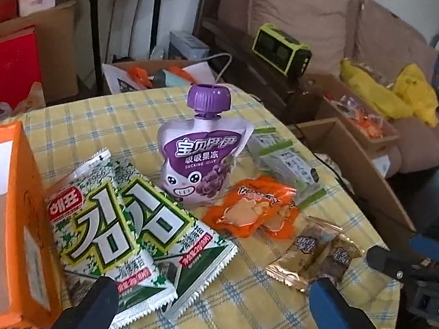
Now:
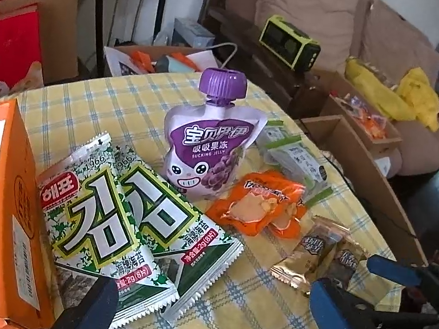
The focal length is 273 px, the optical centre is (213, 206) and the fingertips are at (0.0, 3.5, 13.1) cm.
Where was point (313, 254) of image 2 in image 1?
[306, 253]
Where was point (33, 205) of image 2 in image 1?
[42, 218]
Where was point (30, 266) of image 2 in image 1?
[41, 272]
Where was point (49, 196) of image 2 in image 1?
[56, 210]
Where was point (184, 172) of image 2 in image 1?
[179, 182]
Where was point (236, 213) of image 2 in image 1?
[230, 217]
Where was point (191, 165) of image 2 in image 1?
[185, 175]
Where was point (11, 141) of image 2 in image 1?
[19, 161]
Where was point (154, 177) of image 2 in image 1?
[152, 188]
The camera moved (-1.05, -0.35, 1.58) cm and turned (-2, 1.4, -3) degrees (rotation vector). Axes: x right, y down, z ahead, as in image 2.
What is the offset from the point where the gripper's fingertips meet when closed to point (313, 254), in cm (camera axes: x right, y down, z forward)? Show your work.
Same point in image 1: (306, 253)
Lens distortion: too large to triangulate
Estimated depth ≈ 21.4 cm
Right of the camera ≈ 8.3 cm
Down from the camera ≈ 4.0 cm
Offset = (right, down, depth) - fingertips = (8.3, 4.0, 21.4) - (0.0, 3.5, 13.1) = (8.3, 0.5, 8.3) cm
Would closing now pinch that exact spot? no
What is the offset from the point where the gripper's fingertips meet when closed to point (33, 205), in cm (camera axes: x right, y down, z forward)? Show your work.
Same point in image 1: (42, 218)
Lens distortion: too large to triangulate
Estimated depth ≈ 17.6 cm
Right of the camera ≈ -13.7 cm
Down from the camera ≈ -0.1 cm
Offset = (right, down, depth) - fingertips = (-13.7, -0.1, 17.6) - (0.0, 3.5, 13.1) = (-13.7, -3.6, 4.5) cm
Would closing now pinch that exact spot? no
